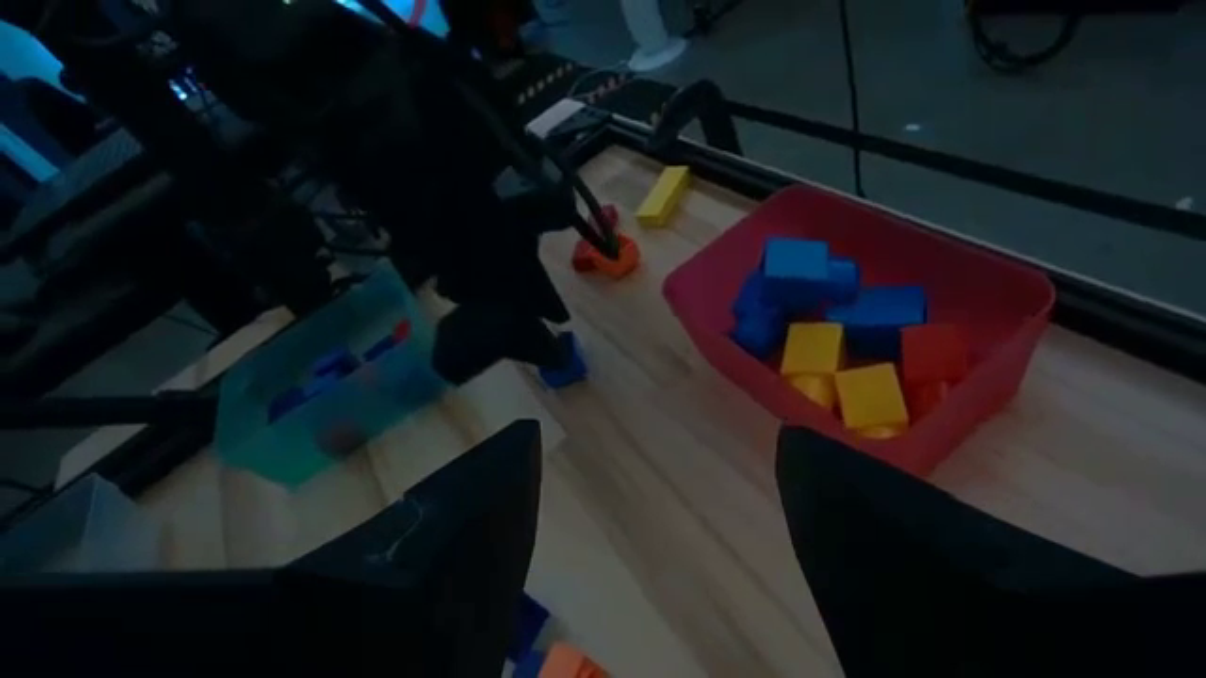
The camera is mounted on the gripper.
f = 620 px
Does the teal plastic bin seen at (x=287, y=449) have a width larger than 40 centimeters?
Answer:
No
Need the farther of the yellow block seen at (x=668, y=191) and the red bin seen at (x=990, y=294) from the camera.
Answer:
The yellow block
The teal plastic bin seen at (x=287, y=449) from the red bin seen at (x=990, y=294), distance? Give it in centimeters.
Answer:
49.7 centimeters
